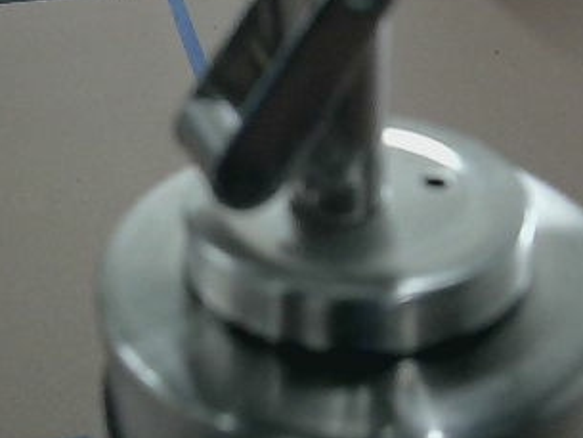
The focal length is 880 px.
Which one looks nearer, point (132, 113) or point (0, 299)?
point (0, 299)

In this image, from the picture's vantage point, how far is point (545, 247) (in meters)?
0.207

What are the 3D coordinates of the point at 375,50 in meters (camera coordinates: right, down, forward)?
(0.015, -0.031, 0.163)

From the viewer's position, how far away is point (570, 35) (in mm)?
547

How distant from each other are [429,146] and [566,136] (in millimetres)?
262

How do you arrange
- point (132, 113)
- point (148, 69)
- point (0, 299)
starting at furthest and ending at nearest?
1. point (148, 69)
2. point (132, 113)
3. point (0, 299)

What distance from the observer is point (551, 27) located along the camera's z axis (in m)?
0.558

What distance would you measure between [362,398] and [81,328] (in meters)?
0.182

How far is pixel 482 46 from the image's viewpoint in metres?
0.533

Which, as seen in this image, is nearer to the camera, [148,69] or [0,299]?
[0,299]

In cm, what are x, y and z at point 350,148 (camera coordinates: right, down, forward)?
(1.1, -1.4, 17.2)

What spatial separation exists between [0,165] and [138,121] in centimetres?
7.4

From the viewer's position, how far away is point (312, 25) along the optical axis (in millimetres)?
152

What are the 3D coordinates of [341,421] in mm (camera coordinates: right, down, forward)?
(9, 37, 164)

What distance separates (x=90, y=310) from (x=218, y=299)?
0.549ft

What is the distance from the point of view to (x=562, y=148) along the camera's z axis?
434 millimetres

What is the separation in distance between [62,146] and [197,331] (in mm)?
276

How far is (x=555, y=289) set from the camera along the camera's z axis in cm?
19.7

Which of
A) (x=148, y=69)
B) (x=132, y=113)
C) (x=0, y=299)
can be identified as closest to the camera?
(x=0, y=299)

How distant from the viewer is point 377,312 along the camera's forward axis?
165mm

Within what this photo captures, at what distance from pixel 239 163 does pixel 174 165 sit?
0.858 ft

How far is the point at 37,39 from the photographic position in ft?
1.782
